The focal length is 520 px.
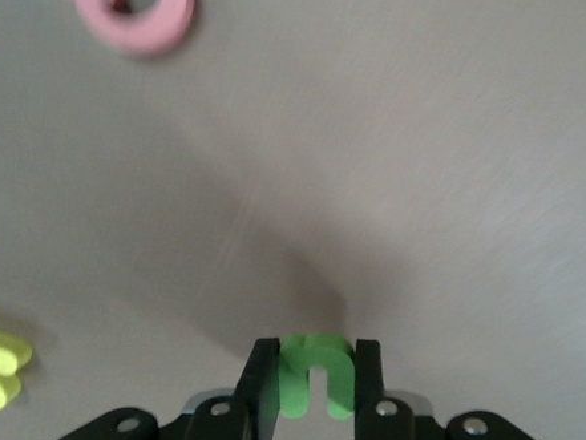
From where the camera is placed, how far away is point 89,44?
0.515 ft

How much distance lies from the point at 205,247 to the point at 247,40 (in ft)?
0.21

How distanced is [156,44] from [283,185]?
0.179ft

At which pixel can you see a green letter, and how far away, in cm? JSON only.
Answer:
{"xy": [298, 368], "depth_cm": 15.1}

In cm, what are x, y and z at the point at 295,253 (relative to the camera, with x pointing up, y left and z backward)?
(-1.0, -0.1, -16.5)

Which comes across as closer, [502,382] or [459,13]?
[459,13]

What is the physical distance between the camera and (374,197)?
158 mm

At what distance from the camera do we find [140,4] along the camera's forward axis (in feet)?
0.50

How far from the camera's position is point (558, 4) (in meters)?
0.14

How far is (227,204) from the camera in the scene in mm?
164

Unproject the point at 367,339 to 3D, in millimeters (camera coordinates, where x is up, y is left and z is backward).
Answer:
(-39, -25, -169)

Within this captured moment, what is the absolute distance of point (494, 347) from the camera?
166mm

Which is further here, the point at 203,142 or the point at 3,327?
the point at 3,327

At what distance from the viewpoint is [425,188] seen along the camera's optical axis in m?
0.16

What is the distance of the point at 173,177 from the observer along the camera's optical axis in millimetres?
164

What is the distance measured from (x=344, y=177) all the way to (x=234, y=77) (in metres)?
0.04

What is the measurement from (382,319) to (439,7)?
0.323 ft
